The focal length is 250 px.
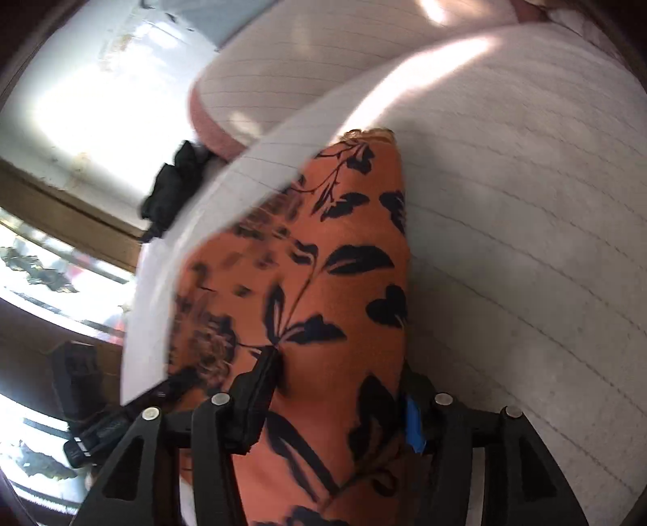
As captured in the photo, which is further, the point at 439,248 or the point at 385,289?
the point at 439,248

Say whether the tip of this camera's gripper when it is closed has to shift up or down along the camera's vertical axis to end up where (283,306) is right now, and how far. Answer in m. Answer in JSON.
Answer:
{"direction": "up", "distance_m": 0.025}

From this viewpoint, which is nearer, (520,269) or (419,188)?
(520,269)

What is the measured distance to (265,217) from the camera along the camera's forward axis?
0.194 meters

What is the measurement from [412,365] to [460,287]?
0.050m

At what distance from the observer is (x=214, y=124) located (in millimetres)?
403

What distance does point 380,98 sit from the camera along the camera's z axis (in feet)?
0.730

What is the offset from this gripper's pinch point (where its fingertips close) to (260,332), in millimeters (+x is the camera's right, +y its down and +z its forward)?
(-40, -9, 7)

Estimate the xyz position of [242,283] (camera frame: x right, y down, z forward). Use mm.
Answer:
(-61, -1, 169)

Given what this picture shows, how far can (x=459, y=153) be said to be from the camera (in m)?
0.145

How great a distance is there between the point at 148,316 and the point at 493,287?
0.616 metres

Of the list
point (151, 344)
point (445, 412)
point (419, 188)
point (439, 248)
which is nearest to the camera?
point (445, 412)

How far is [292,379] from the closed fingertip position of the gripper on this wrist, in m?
0.035

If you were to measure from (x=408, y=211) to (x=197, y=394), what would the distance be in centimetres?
20.6

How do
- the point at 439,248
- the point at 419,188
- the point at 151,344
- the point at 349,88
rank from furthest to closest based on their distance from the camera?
the point at 151,344
the point at 349,88
the point at 419,188
the point at 439,248

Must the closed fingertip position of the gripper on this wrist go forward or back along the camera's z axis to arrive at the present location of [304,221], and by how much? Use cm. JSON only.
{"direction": "forward", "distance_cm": 2.3}

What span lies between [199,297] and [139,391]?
0.427 metres

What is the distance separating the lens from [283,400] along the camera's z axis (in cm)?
9.7

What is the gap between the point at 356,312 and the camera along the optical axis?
0.328 feet

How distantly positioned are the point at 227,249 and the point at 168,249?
0.420 m

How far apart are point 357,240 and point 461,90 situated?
0.206 m

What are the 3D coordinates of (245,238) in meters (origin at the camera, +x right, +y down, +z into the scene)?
(-0.069, -0.039, 0.199)

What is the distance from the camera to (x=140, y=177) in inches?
31.95

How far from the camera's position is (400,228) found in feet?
0.406

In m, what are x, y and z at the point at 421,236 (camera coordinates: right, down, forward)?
(0.058, -0.030, 0.145)

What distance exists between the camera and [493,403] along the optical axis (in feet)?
0.297

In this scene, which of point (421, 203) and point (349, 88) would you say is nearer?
point (421, 203)
